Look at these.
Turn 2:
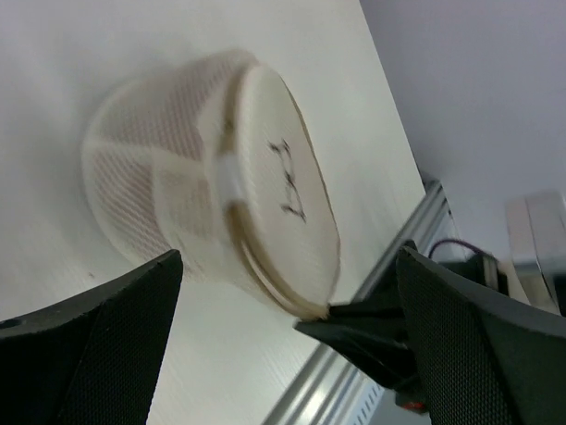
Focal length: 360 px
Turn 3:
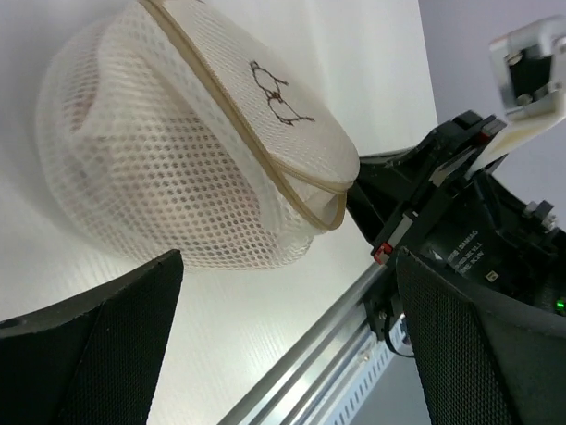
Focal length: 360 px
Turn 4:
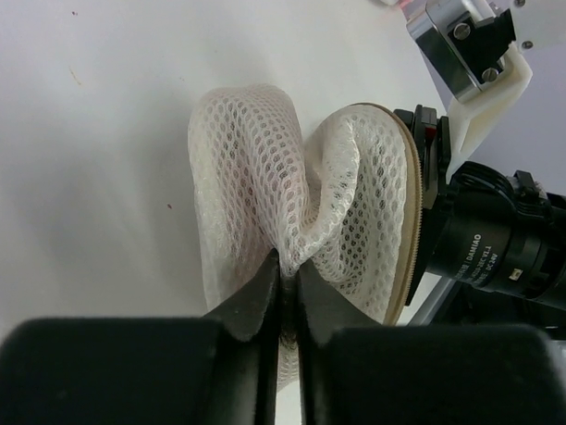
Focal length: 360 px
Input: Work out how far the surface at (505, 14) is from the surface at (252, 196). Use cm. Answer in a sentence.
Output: As the crow flies, the surface at (505, 14) to the surface at (252, 196) is 11.7 centimeters.
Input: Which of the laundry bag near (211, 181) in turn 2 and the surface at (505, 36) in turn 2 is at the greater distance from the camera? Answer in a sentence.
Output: For the laundry bag near (211, 181) in turn 2 versus the surface at (505, 36) in turn 2, the deeper object is the surface at (505, 36) in turn 2.
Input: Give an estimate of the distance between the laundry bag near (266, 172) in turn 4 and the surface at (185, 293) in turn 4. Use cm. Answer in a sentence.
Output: The laundry bag near (266, 172) in turn 4 and the surface at (185, 293) in turn 4 are 12.6 centimeters apart.
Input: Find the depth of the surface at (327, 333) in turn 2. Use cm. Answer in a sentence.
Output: Along the camera's viewing axis, the surface at (327, 333) in turn 2 is 24.8 centimeters out.
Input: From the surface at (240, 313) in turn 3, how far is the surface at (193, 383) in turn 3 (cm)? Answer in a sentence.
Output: Measured point to point, the surface at (240, 313) in turn 3 and the surface at (193, 383) in turn 3 are 6.3 centimeters apart.
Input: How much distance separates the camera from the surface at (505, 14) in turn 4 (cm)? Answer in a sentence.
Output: The distance between the lens and the surface at (505, 14) in turn 4 is 12.9 centimeters.
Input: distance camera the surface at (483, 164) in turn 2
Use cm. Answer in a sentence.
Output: The scene depth at the surface at (483, 164) in turn 2 is 66.5 centimeters.
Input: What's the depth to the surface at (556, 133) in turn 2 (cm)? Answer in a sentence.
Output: The surface at (556, 133) in turn 2 has a depth from the camera of 57.4 centimeters.
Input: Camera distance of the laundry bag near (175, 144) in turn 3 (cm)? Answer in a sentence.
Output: From where the picture was taken, the laundry bag near (175, 144) in turn 3 is about 16.6 centimeters away.
